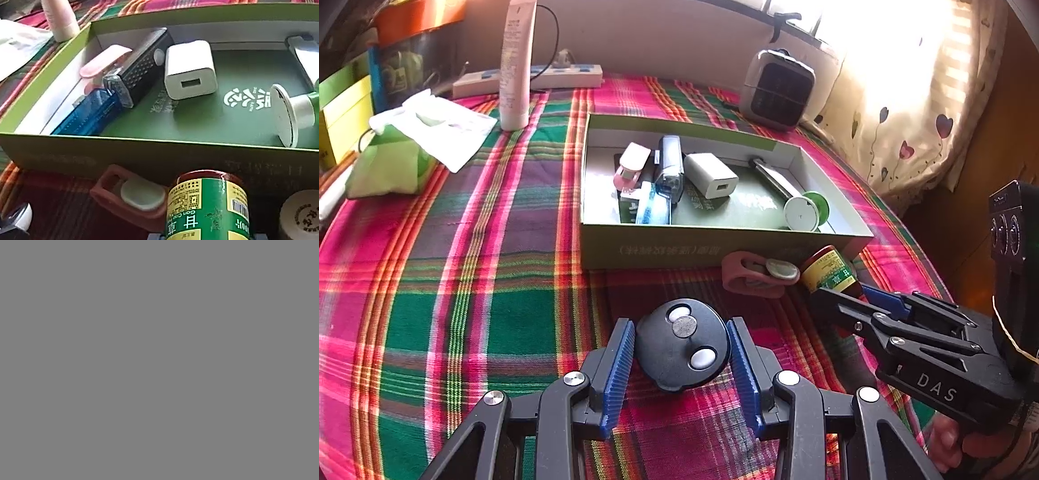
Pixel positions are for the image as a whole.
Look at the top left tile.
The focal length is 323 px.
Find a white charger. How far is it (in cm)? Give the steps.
Pixel: (190, 70)
Opposite edges: (164, 74), (214, 65)
Span in pixels = √((214 − 164)² + (74 − 65)²) = 51 px
True span ≈ 3.2 cm
Depth = focal length × true span ÷ span in pixels = 323 × 3.2 ÷ 51 = 20.3 cm
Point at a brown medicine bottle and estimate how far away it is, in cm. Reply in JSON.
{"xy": [209, 225], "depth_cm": 10.5}
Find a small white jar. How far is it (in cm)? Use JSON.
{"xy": [311, 222], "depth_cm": 12.2}
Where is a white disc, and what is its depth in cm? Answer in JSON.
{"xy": [130, 199], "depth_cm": 14.1}
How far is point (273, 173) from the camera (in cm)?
13.6
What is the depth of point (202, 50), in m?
0.212
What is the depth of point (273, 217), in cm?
14.7
